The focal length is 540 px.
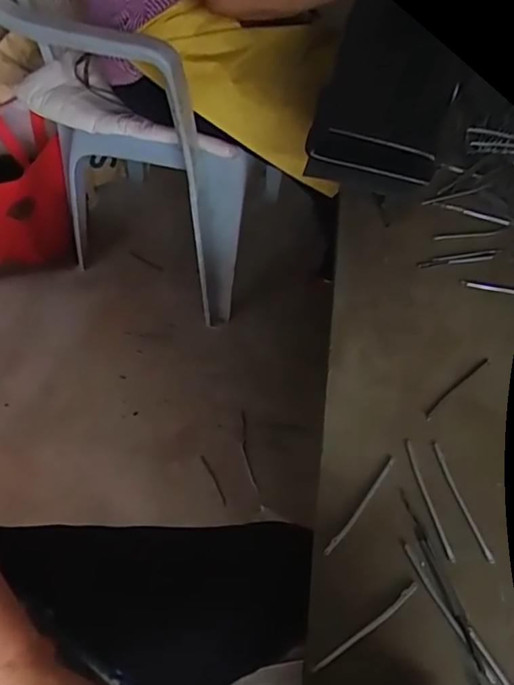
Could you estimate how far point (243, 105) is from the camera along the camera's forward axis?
921 millimetres

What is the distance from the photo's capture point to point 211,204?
1014 mm

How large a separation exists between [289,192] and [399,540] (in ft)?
3.533

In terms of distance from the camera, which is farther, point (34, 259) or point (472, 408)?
point (34, 259)

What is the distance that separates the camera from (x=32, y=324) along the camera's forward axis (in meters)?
1.075

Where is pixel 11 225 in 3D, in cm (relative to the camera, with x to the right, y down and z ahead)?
(-48.6, -23.2, 107.3)

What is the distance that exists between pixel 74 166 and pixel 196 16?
0.349 m

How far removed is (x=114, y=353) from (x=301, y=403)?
15.55 inches

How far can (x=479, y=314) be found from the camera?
607 mm

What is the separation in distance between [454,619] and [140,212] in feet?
3.985

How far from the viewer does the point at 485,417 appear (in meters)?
0.527

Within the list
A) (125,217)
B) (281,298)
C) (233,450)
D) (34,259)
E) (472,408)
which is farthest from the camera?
(125,217)

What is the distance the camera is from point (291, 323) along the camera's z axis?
1.222m

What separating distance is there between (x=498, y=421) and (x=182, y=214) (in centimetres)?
100.0

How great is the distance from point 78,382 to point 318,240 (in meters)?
0.606

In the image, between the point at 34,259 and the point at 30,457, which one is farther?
the point at 34,259

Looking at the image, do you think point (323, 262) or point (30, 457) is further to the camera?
point (323, 262)

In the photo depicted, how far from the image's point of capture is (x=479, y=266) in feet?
2.146

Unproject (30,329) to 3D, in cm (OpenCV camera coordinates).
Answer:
(-44.7, -2.6, 106.8)

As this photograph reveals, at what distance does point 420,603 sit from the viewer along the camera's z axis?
41.4 centimetres

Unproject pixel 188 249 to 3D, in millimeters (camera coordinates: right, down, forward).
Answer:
(-171, -234, 1355)

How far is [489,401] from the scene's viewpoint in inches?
21.26

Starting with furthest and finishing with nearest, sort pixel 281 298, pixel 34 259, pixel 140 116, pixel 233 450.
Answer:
pixel 281 298 > pixel 34 259 > pixel 233 450 > pixel 140 116
